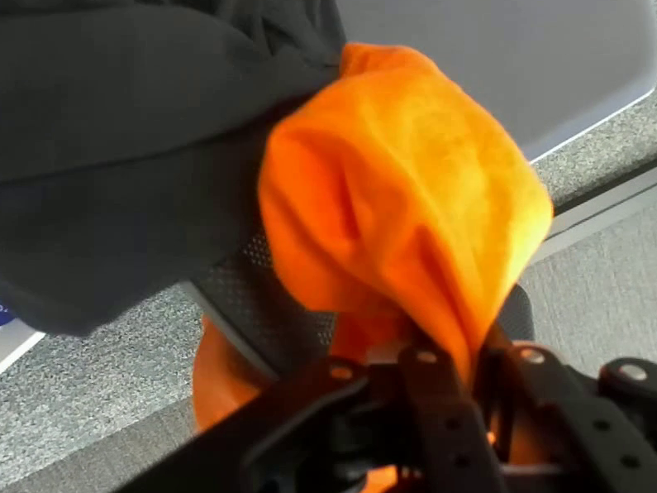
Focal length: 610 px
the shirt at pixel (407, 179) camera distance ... 5.4 inches
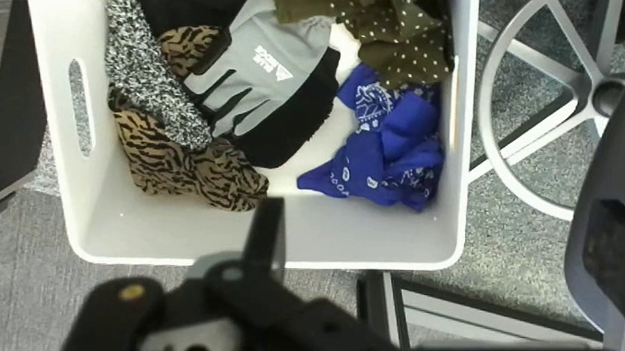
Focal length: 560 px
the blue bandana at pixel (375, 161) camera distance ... 23.8 inches
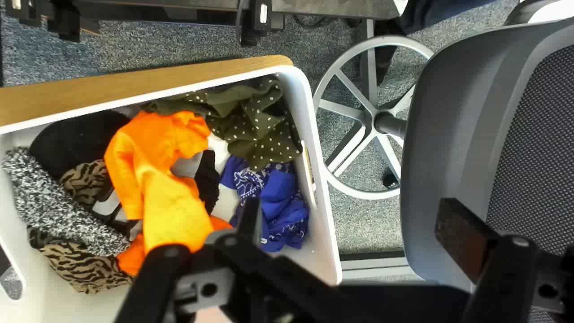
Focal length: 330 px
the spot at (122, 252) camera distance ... 18.0 inches
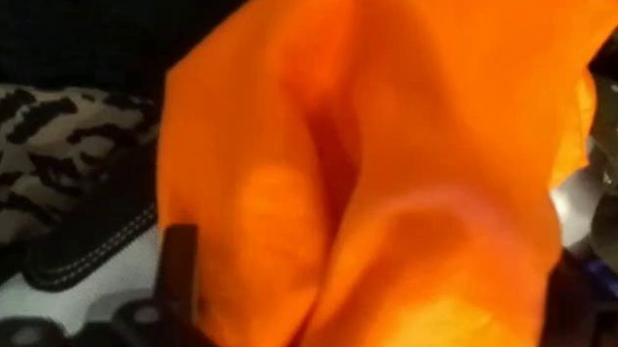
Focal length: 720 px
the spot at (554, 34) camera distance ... 5.8 inches
